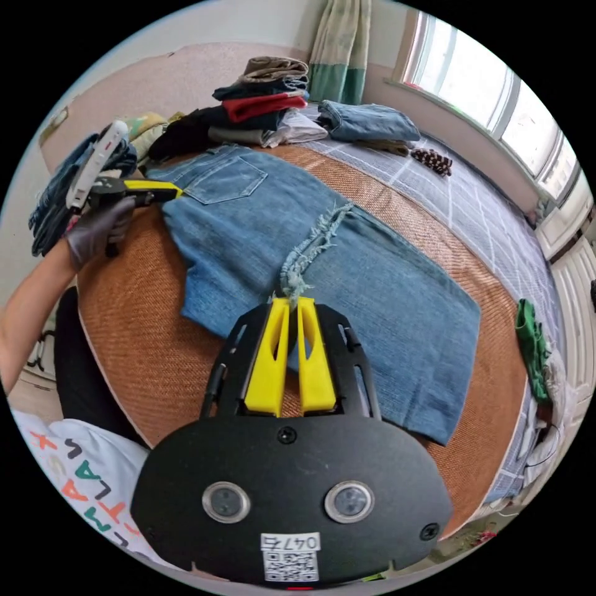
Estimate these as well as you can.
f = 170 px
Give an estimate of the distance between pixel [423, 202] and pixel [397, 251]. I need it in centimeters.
31.2 centimeters
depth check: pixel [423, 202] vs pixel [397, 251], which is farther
Pixel [423, 202]
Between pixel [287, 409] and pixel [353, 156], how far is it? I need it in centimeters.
72.3 centimeters
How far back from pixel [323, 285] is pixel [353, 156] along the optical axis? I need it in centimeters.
19.9 centimeters
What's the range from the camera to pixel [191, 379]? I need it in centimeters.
20.9 centimeters
